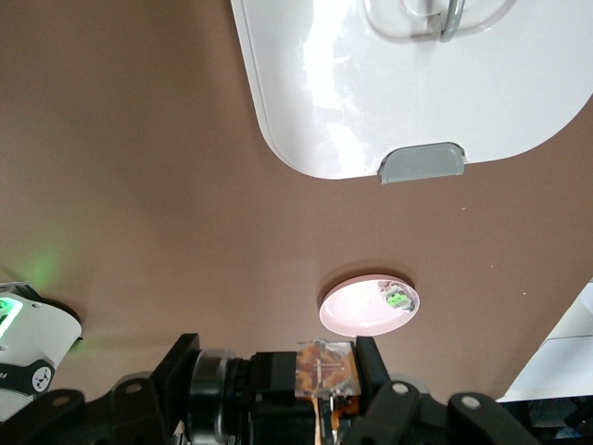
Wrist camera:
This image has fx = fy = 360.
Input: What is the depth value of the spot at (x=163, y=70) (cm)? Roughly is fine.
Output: 36 centimetres
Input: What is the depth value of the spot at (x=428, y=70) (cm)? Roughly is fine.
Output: 23 centimetres
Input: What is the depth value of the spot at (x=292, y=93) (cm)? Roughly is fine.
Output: 23 centimetres
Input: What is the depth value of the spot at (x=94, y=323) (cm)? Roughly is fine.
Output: 67 centimetres
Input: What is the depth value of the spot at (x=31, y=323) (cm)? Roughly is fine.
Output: 58 centimetres
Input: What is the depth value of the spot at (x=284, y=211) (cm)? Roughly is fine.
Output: 50 centimetres
